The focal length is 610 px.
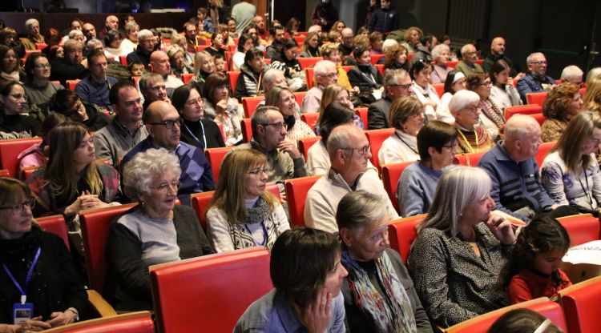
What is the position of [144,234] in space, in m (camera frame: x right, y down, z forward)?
(-0.66, 0.29, 2.61)

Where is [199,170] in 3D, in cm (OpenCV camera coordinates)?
(-60, 3, 368)

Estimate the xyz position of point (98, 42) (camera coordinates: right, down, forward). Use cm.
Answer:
(-246, -151, 747)

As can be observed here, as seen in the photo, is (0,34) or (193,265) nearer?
(193,265)

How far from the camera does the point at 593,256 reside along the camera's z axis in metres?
2.67

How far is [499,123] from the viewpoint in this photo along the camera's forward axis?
5.61 meters

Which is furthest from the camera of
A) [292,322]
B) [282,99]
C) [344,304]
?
[282,99]

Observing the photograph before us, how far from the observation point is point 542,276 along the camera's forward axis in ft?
8.04

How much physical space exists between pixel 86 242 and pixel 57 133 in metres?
0.88

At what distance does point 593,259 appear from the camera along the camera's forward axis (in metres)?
2.65

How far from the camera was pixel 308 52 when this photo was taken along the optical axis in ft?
30.7

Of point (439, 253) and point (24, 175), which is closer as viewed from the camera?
point (439, 253)

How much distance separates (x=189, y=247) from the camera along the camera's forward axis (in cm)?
271

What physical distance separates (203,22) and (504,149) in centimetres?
906

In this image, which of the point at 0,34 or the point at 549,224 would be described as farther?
the point at 0,34

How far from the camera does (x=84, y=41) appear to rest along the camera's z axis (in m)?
8.59

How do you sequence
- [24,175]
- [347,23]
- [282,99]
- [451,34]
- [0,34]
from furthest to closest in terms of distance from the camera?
1. [347,23]
2. [451,34]
3. [0,34]
4. [282,99]
5. [24,175]

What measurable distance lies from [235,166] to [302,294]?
1.15 metres

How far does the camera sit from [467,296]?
252 centimetres

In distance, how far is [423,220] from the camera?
268 cm

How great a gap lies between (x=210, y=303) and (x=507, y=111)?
13.6ft

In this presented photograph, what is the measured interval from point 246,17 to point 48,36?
13.9 feet

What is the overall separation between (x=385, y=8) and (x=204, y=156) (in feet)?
31.2
